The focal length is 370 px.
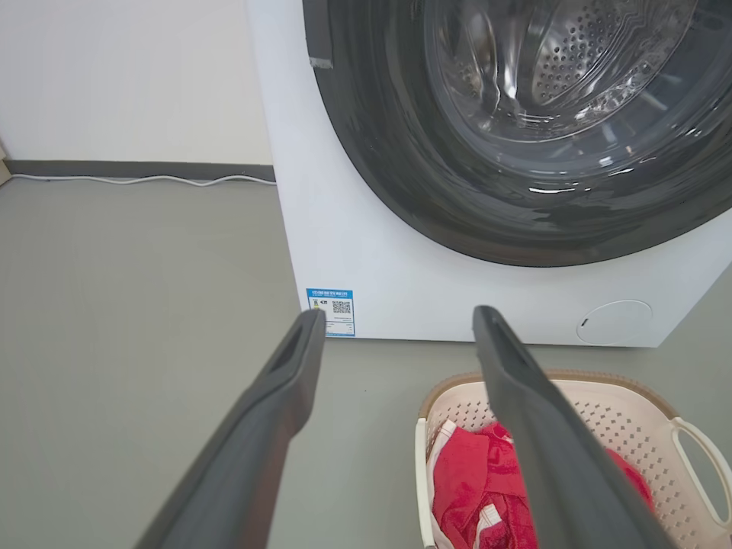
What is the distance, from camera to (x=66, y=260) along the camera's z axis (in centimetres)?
65.6

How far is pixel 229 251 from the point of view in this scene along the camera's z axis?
0.70m

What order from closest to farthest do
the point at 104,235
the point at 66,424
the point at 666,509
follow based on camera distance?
the point at 666,509, the point at 66,424, the point at 104,235

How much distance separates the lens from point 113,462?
44.8 cm

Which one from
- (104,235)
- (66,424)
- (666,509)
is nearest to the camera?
(666,509)

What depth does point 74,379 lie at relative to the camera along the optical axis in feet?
1.66

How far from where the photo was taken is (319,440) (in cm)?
47.5

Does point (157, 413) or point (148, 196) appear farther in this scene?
point (148, 196)

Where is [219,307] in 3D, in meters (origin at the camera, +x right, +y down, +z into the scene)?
(-0.229, 0.053, 0.609)

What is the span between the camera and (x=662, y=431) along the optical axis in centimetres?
36.5

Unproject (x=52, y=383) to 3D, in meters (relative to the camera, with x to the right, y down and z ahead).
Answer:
(-0.404, 0.142, 0.500)

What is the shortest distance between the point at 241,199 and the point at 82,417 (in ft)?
1.59

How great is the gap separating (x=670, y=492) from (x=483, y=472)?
0.19 m

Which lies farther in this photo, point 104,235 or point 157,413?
point 104,235

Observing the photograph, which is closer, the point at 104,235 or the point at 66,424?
the point at 66,424

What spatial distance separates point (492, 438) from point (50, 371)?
57.7 centimetres

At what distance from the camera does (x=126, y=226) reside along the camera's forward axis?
72.7 cm

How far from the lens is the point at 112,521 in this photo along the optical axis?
0.41 m

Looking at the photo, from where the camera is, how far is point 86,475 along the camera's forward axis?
437 mm

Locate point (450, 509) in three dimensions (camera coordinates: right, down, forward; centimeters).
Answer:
(9.1, 25.8, 38.5)

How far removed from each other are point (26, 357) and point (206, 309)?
230 mm

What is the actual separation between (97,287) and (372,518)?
1.769ft

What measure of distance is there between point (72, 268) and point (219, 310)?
263 mm
